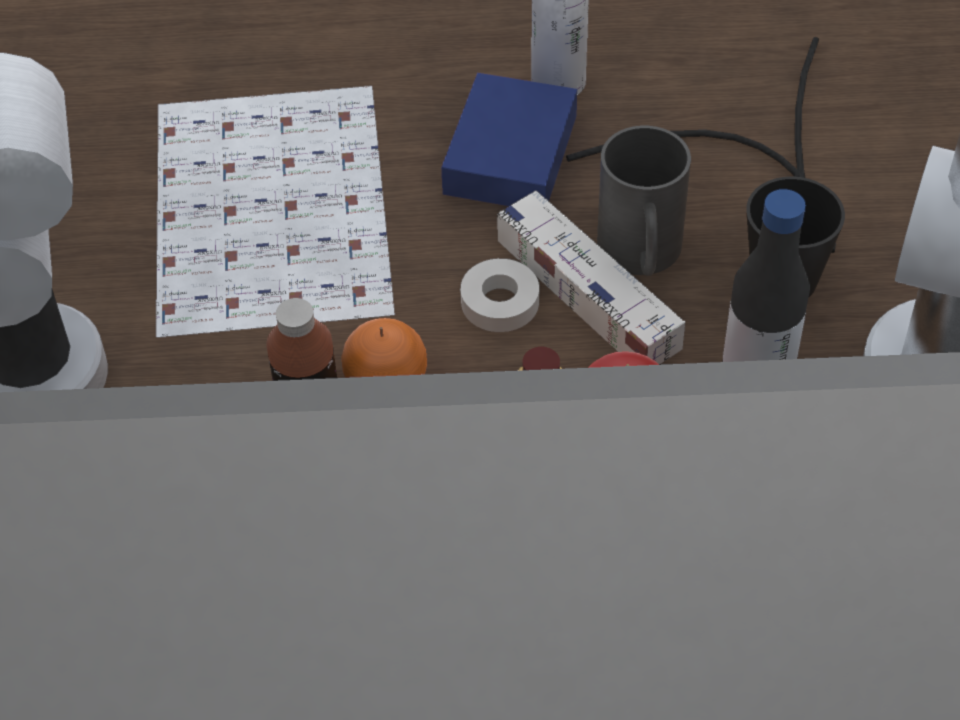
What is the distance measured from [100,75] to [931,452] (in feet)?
3.61

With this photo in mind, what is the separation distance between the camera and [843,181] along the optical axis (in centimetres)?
166.7

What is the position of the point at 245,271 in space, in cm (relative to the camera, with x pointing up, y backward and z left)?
(8.0, -161.2, 21.2)

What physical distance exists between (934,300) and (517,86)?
1.612 ft

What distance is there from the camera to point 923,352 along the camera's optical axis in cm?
144.6

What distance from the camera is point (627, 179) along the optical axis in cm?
160.7

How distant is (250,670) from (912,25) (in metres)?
1.06

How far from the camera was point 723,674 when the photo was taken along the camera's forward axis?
111.1 centimetres

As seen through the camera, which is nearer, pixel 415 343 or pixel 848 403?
pixel 848 403

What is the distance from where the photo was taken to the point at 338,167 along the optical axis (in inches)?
66.59

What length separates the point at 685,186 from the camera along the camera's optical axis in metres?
1.54

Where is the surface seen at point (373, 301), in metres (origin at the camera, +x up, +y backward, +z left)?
(0.052, -1.586, 0.095)

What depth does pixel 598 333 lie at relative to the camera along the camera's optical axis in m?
1.56

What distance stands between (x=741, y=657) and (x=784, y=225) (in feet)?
1.23

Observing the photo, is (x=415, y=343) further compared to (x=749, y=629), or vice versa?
(x=415, y=343)

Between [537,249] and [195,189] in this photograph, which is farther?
[195,189]

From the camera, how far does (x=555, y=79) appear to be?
171.6 centimetres
